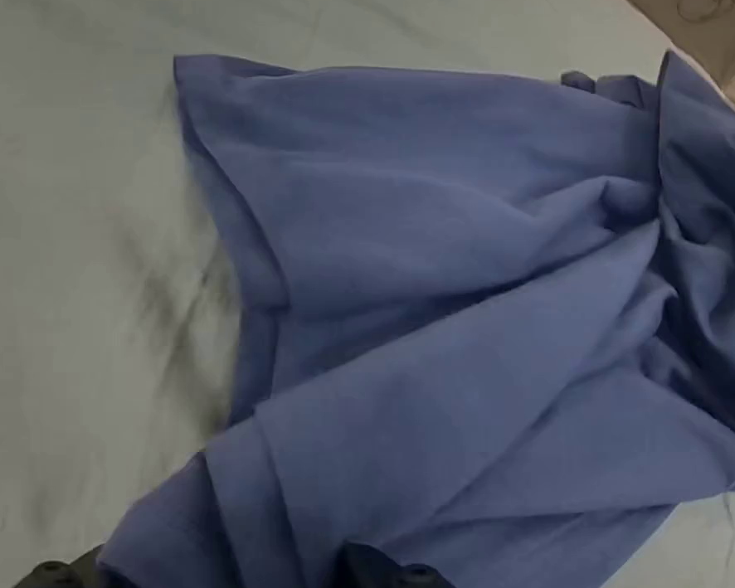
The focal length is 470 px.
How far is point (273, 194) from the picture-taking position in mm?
183

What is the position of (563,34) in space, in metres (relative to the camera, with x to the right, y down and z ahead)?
(0.192, -0.236, 0.381)

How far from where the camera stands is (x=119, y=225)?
135mm

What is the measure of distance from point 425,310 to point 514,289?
0.038 metres

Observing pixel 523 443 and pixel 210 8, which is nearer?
pixel 523 443

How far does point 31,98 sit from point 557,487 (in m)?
0.267

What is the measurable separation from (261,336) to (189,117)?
0.353ft

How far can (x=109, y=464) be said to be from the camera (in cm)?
9.8

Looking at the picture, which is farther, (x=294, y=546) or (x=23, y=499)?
(x=294, y=546)

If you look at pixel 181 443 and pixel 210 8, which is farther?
pixel 210 8

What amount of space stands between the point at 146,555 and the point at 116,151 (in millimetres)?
139

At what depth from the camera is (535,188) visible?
245 millimetres

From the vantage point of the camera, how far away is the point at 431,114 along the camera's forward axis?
0.235 metres

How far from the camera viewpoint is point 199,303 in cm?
12.9

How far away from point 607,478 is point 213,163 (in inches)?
7.82

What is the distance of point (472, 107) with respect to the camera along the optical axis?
0.796 ft

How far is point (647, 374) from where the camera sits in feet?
0.701

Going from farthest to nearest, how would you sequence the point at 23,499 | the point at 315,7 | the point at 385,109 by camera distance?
the point at 315,7
the point at 385,109
the point at 23,499

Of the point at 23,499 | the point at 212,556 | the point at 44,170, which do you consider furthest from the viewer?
the point at 44,170

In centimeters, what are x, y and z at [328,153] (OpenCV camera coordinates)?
(-1.6, -6.5, 21.4)

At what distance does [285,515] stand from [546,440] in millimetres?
106

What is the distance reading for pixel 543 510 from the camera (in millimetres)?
155

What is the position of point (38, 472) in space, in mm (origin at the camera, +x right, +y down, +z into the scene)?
(-79, 44, 90)
